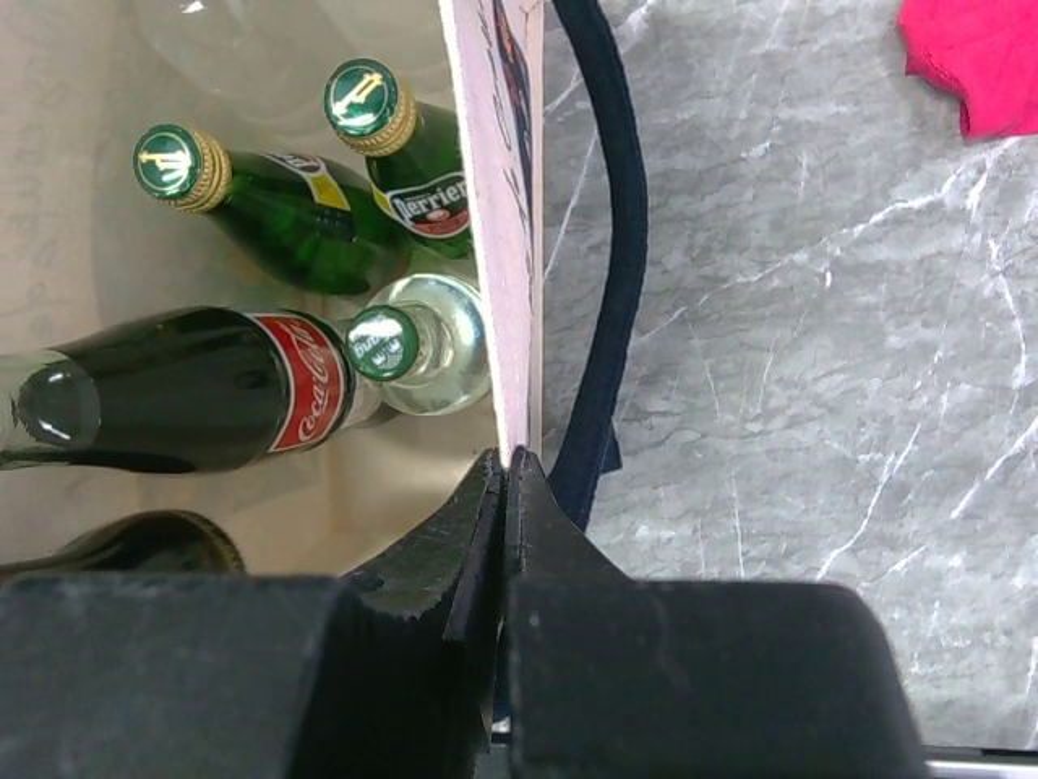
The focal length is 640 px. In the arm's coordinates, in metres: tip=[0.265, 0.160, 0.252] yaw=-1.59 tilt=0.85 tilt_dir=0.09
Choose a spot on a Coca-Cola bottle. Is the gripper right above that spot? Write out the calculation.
Coca-Cola bottle: at (185, 390)
Where the gripper would land: (579, 401)
Error right in the picture ≈ -0.105 m
Error up in the picture ≈ 0.016 m
Picture right, in the arm's axes = (cos(yaw), sin(yaw)) = (cos(-1.59), sin(-1.59)) = (-0.019, -1.000)
Picture up, in the arm's axes = (-sin(yaw), cos(yaw)) = (1.000, -0.019)
Move = error right × picture right + error up × picture up = -0.105 × (-0.019, -1.000) + 0.016 × (1.000, -0.019) = (0.018, 0.105) m
New position = tip + move = (0.265, 0.160) + (0.018, 0.105) = (0.283, 0.265) m
Length of the move = √(0.018² + 0.105²) = 0.107 m
Lined up (within 0.02 m)? 0.107 ≥ 0.02, so no
